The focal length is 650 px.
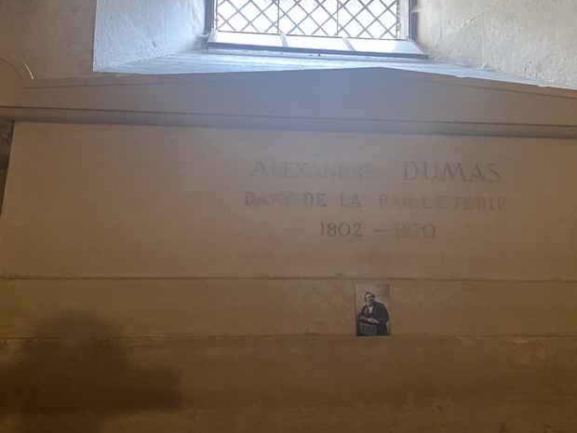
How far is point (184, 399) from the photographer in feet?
6.49

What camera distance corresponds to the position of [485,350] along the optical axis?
78.9 inches

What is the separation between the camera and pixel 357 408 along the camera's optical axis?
6.50 ft

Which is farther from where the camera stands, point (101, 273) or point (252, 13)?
point (252, 13)

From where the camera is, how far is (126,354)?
1981 mm

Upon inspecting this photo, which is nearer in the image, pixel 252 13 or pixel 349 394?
pixel 349 394

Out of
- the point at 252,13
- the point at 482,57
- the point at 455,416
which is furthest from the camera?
the point at 252,13

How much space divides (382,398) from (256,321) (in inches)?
17.5

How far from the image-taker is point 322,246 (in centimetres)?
207

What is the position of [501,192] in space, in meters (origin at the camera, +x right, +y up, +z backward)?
(0.71, 0.08, -2.13)

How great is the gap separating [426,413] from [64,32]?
2.05 m

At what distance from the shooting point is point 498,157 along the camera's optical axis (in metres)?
2.15

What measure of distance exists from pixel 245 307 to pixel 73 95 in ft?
2.74

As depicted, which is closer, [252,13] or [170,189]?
[170,189]

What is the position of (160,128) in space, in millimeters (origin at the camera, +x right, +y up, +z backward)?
(-404, 280, -2091)

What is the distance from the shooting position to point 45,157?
2077mm

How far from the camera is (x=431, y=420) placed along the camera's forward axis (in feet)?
6.50

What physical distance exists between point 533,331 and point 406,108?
2.69 feet

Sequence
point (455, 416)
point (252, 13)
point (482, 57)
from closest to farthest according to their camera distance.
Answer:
1. point (455, 416)
2. point (482, 57)
3. point (252, 13)

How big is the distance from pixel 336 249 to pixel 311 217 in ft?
0.42

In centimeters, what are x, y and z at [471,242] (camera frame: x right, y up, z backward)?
(60, -8, -209)

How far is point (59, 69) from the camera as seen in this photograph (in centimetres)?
273

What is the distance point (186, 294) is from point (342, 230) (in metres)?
0.51
